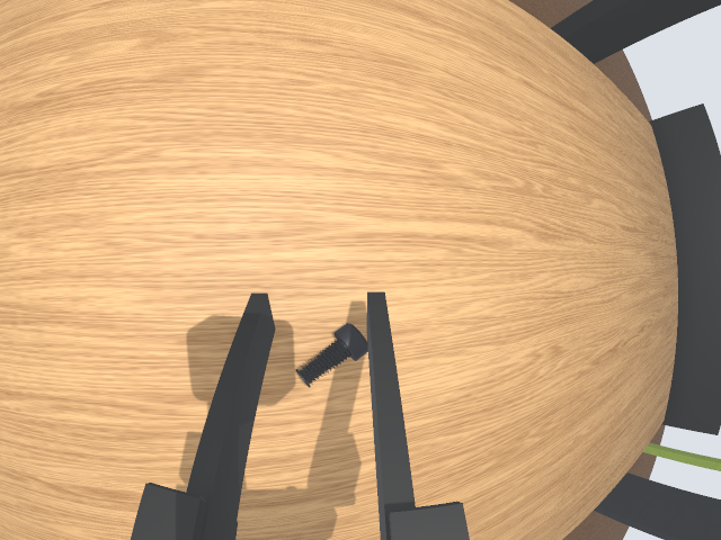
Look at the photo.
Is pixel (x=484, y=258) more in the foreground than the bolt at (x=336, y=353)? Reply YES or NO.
NO.

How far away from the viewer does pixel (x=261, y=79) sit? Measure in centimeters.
15.2 cm.

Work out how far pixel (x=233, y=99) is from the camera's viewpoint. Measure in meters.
0.146 m.

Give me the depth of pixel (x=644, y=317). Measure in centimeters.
33.7 cm.

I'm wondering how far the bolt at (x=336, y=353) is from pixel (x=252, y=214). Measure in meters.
0.082 m.

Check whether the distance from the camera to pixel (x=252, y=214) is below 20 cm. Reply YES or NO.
YES.

